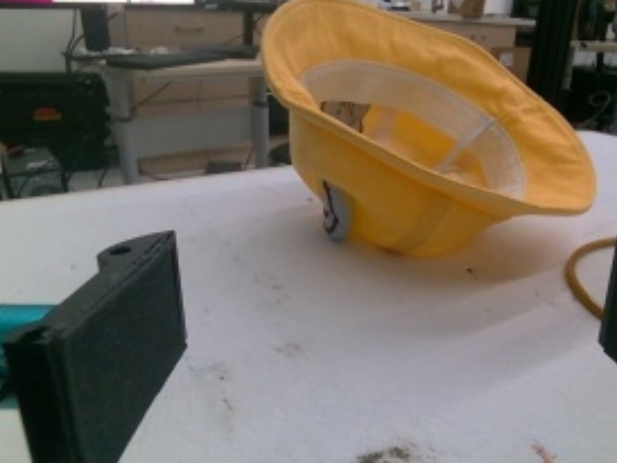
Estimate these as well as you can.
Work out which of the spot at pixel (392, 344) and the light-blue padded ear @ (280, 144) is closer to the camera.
not visible

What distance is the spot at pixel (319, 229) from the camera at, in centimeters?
34.8 cm

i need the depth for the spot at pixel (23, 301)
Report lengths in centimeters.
25.7 cm

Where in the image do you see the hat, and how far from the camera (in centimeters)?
(419, 132), 38.4 cm

